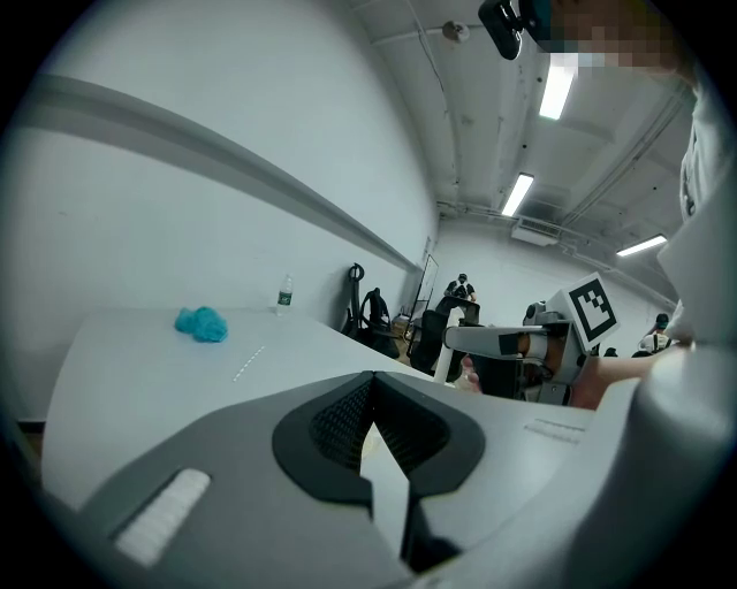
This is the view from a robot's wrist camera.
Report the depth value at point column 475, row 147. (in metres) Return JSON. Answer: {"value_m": 1.88}
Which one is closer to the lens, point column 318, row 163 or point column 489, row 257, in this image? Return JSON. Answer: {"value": "point column 318, row 163"}
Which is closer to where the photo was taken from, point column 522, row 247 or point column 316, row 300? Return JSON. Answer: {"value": "point column 316, row 300"}
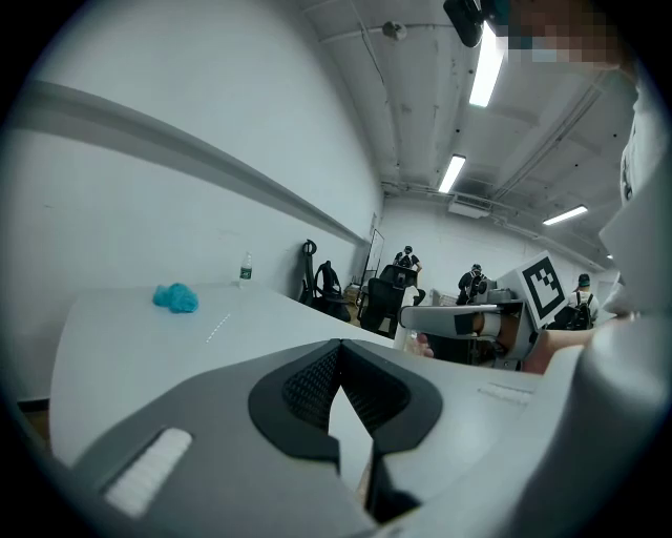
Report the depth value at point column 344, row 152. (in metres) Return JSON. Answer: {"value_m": 1.77}
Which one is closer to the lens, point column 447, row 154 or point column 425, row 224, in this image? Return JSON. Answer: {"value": "point column 447, row 154"}
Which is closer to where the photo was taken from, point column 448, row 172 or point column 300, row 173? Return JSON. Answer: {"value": "point column 300, row 173"}
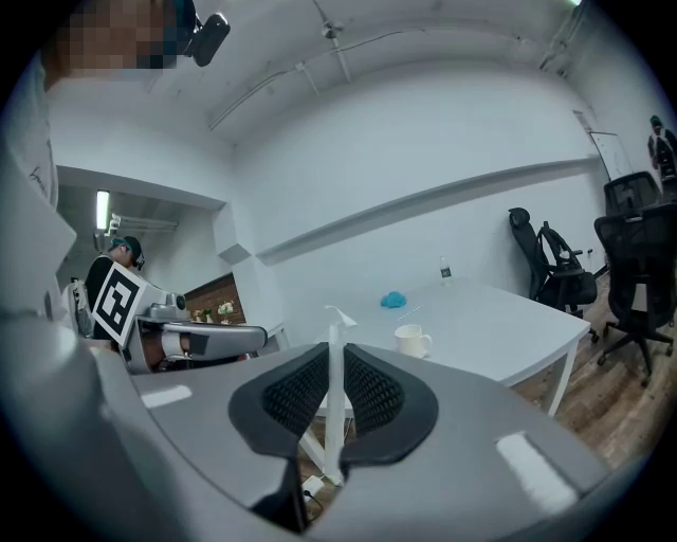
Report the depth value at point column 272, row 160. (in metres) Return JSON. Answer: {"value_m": 1.49}
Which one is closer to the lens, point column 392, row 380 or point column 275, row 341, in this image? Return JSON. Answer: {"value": "point column 392, row 380"}
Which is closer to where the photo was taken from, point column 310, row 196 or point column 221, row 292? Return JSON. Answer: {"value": "point column 310, row 196"}
